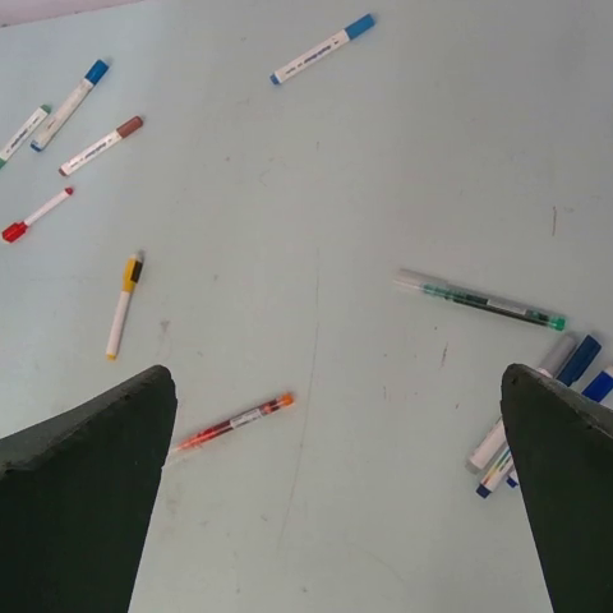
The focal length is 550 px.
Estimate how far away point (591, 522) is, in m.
0.094
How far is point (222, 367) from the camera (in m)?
0.512
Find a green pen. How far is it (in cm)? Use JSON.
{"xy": [419, 281], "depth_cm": 46.4}
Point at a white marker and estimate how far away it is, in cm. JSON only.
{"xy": [133, 124], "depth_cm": 64.7}
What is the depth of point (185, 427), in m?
0.506
